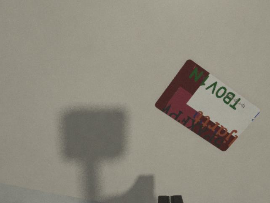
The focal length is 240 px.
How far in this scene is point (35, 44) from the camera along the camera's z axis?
0.708ft

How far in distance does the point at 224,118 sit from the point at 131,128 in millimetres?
89

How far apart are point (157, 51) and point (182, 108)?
0.189 ft

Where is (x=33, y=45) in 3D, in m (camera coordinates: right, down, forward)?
(-0.088, -0.048, 0.216)

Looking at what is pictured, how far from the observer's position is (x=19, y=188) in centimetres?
26.5

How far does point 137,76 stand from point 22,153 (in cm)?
14.2

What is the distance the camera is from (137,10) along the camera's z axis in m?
0.201

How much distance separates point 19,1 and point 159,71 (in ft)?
0.427

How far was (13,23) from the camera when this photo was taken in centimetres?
21.2

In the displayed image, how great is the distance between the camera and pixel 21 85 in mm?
228

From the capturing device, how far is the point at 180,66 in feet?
0.696

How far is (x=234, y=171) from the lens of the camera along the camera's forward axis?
24.1 centimetres

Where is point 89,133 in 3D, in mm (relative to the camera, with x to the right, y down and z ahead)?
(-44, 31, 238)

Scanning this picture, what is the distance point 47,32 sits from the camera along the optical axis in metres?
0.212

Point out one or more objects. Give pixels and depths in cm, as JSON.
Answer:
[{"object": "card", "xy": [206, 106], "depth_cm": 22.1}]
